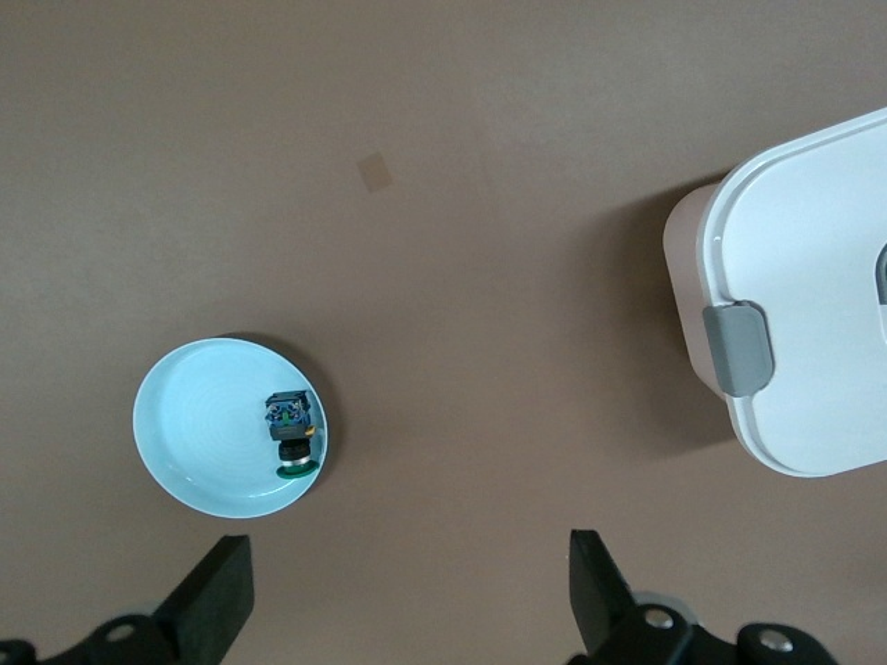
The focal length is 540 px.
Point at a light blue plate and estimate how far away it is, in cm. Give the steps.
Location: (208, 449)
Edge pixels: (230, 340), (230, 517)
Apparent size = 517 - 340 = 177 px
Actual size ≈ 17.9 cm
Distance from the camera = focal length · actual size / apparent size = 540 · 17.9 / 177 = 54.6 cm
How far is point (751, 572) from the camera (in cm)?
56.9
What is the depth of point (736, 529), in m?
0.557
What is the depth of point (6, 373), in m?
0.513
